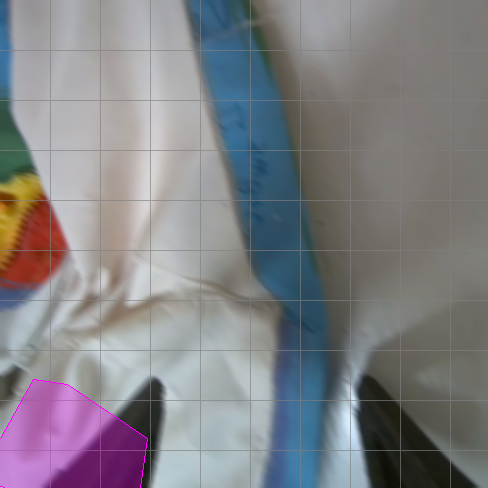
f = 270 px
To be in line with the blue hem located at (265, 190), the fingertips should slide three millimetres to the right.
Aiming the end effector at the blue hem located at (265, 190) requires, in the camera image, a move up.
